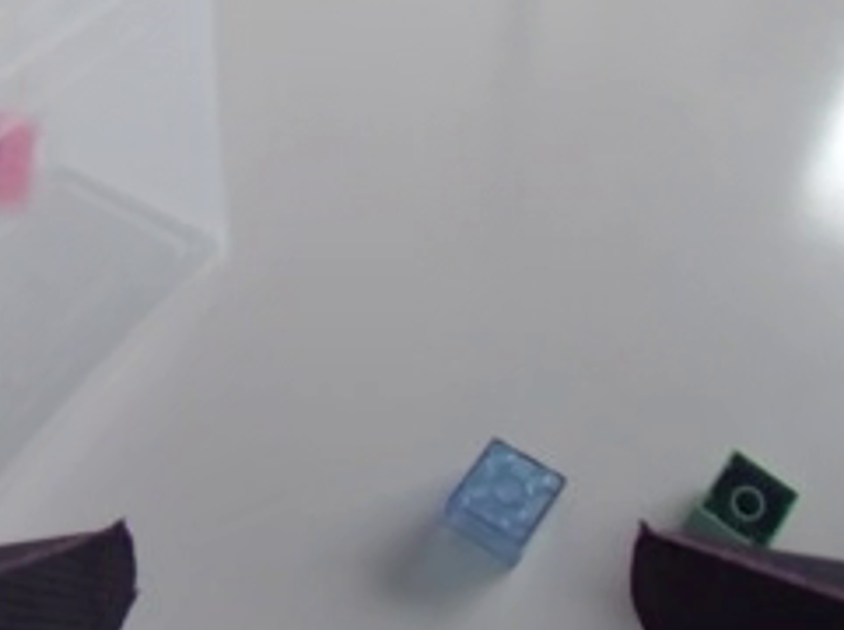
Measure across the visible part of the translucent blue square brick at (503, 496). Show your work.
Actual span ≈ 3.5 cm
Opposite edges: (476, 539), (529, 457)
Span in pixels = √((529 - 476)² + (539 - 457)²) = 98 px
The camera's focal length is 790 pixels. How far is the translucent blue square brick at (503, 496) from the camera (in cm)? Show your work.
Depth = focal length × actual span / span in pixels = 790 × 3.5 / 98 = 28.2 cm
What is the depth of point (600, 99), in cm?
42.8
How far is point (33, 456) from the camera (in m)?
0.30
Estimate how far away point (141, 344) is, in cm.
33.7
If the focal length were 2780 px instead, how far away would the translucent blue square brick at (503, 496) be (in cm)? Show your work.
Depth = focal length × actual span / span in pixels = 2780 × 3.5 / 98 = 99.3 cm
